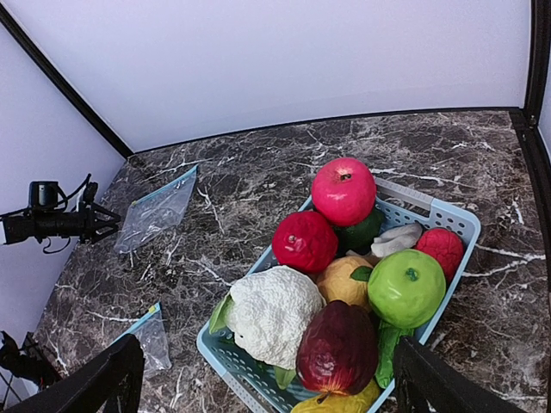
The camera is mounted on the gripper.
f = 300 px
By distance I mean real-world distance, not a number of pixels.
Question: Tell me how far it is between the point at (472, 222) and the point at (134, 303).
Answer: ~574mm

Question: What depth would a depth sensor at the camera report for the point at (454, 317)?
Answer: ~283mm

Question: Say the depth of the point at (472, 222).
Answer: ~260mm

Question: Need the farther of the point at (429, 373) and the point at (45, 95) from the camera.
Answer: the point at (45, 95)

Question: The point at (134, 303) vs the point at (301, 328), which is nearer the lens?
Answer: the point at (301, 328)

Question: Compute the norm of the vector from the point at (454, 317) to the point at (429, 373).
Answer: ~288mm

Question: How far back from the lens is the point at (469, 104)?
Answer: ~460mm

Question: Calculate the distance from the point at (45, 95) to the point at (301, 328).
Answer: ~1000mm

